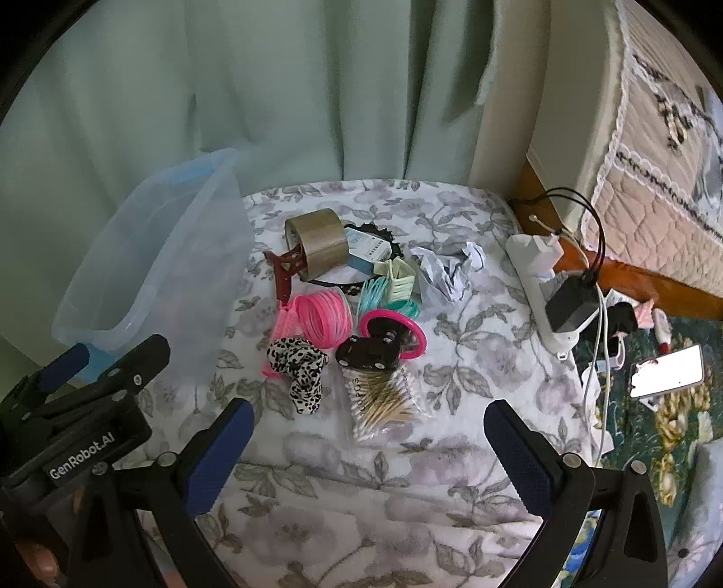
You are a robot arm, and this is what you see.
Looking at the power strip at (537, 289) and the surface at (405, 452), the camera sits closer to the surface at (405, 452).
The z-distance from the camera to the black toy car at (368, 355) is 277 mm.
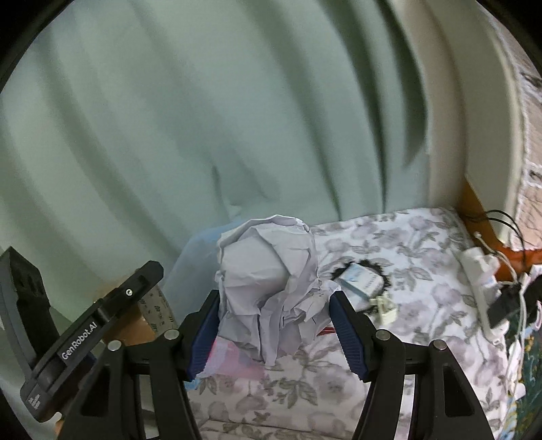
Looking at the container at (190, 261) and the white clip at (383, 308), the camera sits closer to the white clip.
The z-distance from the camera to the flowered cloth at (423, 305) is 282 mm.
